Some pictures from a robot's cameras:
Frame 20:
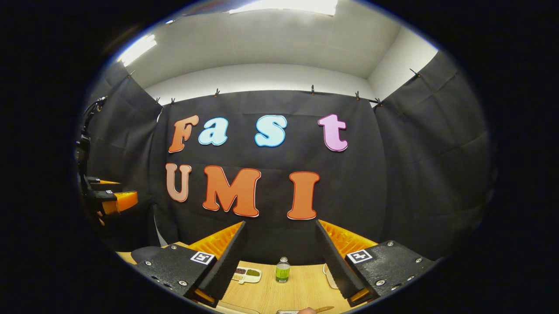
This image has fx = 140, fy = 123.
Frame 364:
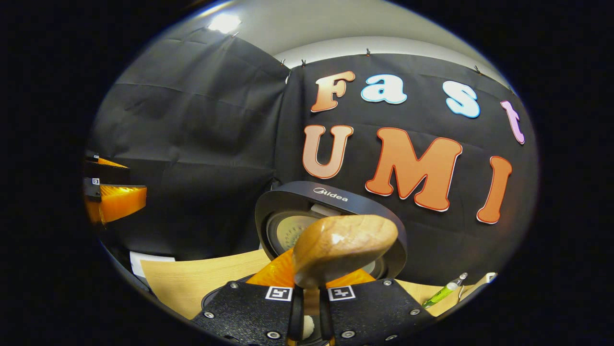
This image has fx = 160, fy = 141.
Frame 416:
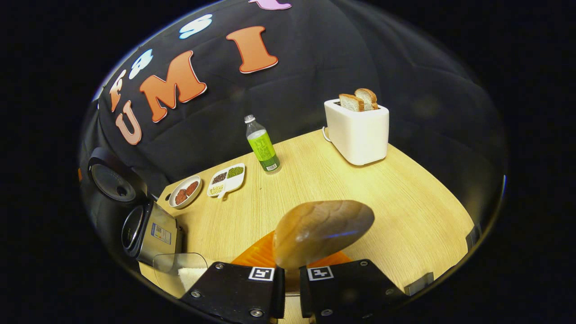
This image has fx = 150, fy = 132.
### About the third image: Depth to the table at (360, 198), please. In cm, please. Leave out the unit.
27.2

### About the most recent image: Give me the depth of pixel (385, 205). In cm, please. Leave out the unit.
23.0

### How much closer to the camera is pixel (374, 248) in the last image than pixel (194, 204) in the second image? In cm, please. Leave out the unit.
51.9

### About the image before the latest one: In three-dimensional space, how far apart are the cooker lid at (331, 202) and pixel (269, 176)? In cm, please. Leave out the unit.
92.3

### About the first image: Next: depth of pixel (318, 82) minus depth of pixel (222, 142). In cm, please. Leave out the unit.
138.0

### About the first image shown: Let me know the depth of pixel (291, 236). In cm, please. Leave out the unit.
67.2

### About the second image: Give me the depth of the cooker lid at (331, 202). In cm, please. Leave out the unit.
13.3

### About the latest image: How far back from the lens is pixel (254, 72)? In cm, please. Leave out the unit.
46.0

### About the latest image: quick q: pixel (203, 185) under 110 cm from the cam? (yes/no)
yes

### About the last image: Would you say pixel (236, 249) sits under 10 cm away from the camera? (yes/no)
no

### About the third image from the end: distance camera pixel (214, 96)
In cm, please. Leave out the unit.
93.6

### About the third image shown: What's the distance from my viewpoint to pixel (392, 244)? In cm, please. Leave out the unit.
15.9

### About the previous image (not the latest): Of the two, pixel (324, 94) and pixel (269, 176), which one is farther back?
pixel (269, 176)

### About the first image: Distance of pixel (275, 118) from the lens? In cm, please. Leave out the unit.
86.7

